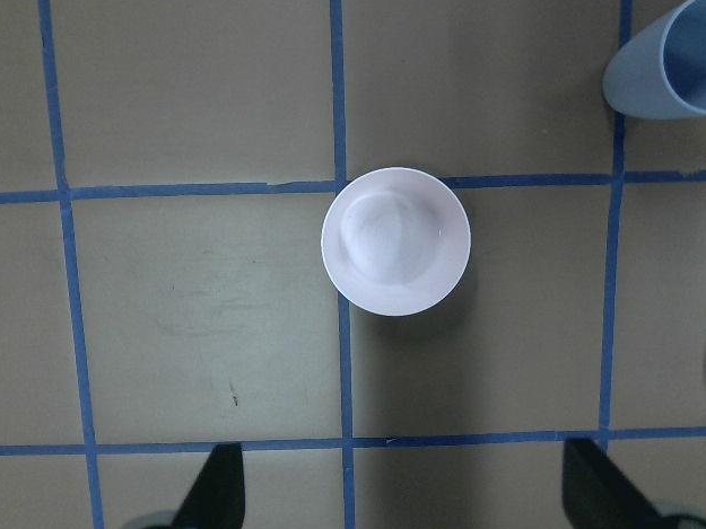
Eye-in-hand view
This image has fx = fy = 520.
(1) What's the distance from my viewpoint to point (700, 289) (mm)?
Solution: Roughly 466 mm.
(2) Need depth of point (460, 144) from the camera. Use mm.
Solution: Roughly 448 mm.
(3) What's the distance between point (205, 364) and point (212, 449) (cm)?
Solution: Roughly 8.3 cm.
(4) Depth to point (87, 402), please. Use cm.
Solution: Roughly 48.4 cm.
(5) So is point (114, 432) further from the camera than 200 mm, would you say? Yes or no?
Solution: Yes.
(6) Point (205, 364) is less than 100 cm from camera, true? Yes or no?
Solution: Yes.
